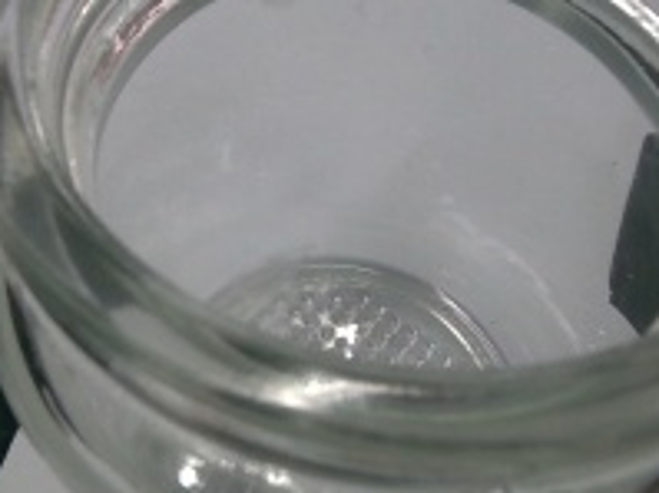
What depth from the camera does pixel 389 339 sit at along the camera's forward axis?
0.142 meters

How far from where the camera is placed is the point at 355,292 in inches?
5.97

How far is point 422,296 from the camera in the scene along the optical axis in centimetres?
15.2

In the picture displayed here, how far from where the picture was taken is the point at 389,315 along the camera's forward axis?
147 millimetres

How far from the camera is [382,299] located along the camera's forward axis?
151 millimetres
